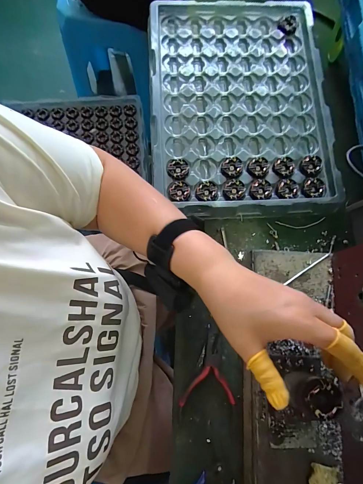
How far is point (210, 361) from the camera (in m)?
0.33
